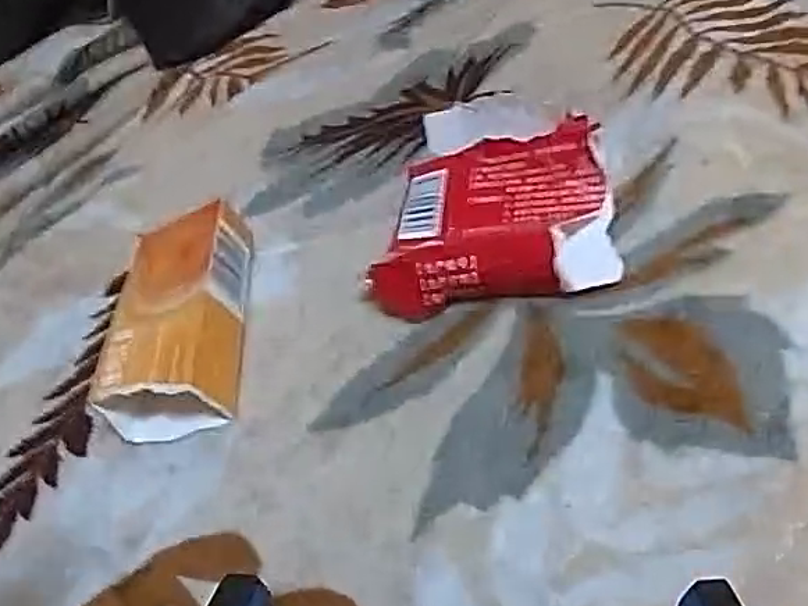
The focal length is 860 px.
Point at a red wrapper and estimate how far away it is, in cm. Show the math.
Pixel: (506, 211)
Edge pixels: (398, 220), (607, 181)
Apparent span = sqrt((607 - 398)**2 + (220 - 181)**2) = 213 px
Physical span ~ 7.8 cm
Depth = focal length * physical span / apparent span = 860 * 7.8 / 213 = 31.5 cm
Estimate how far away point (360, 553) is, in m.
0.234
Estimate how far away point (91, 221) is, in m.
0.410
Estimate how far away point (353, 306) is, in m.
0.318
